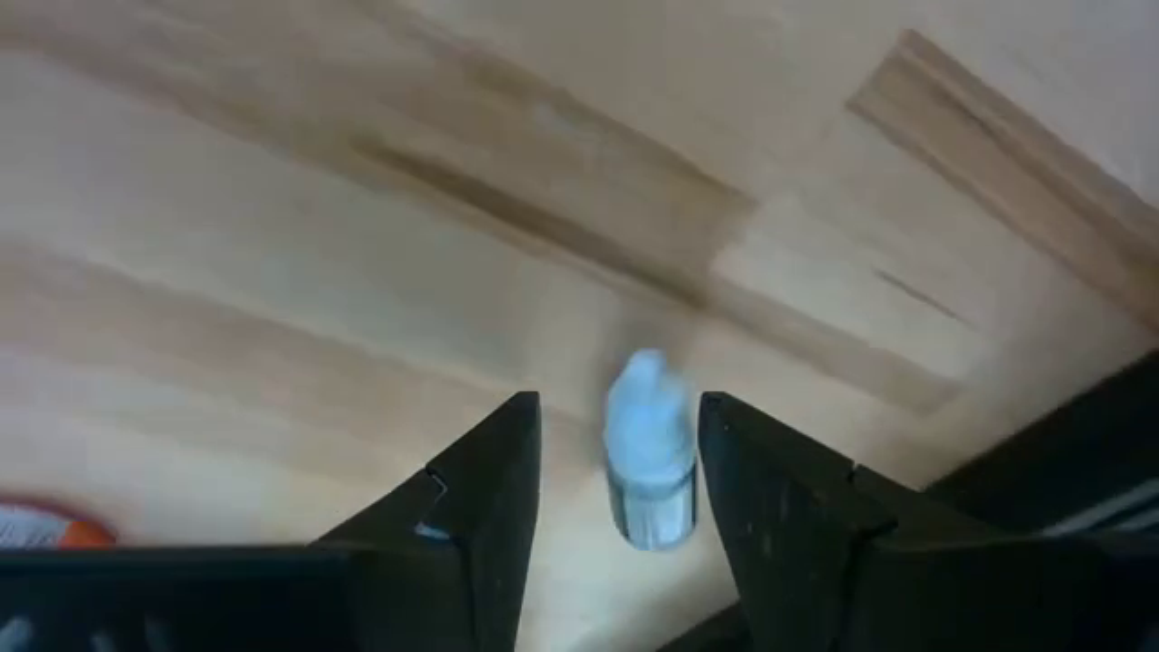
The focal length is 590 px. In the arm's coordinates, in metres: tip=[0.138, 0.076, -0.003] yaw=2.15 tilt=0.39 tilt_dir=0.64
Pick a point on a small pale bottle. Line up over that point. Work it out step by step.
Small pale bottle: at (647, 451)
Spot straight below the gripper: (630, 395)
Offset right in the picture ≈ 0.004 m
Offset up in the picture ≈ -0.011 m
Picture right, in the arm's axes = (cos(yaw), sin(yaw)) = (cos(2.15), sin(2.15)) = (-0.547, 0.837)
Picture up, in the arm's axes = (-sin(yaw), cos(yaw)) = (-0.837, -0.547)
Move = offset right × picture right + offset up × picture up = 0.004 × (-0.547, 0.837) + (-0.011) × (-0.837, -0.547) = (0.007, 0.009) m
Goal = tip + move = (0.138, 0.076) + (0.007, 0.009) = (0.145, 0.085) m
Length of the move = √(0.007² + 0.009²) = 0.011 m
Lined up before moving (within 0.02 m)? 0.011 < 0.02, so yes
